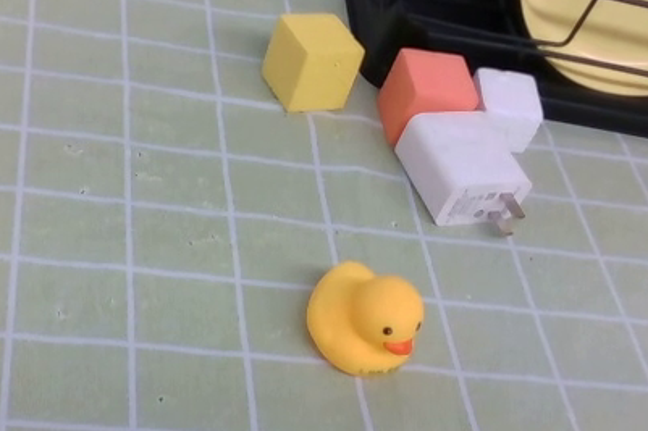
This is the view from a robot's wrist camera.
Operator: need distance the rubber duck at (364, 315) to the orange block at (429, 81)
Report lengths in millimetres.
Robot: approximately 164 mm
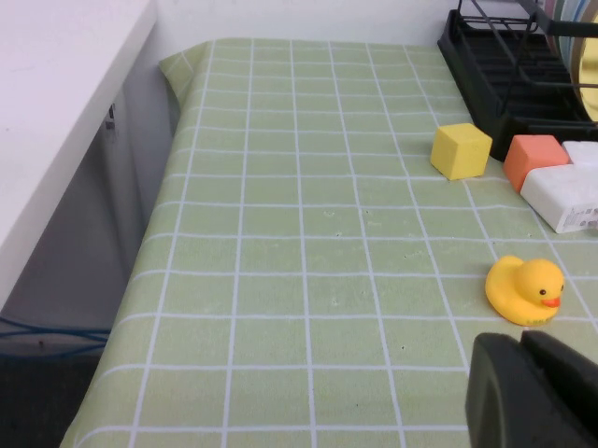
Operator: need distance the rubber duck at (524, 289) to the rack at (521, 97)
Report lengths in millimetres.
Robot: approximately 273 mm
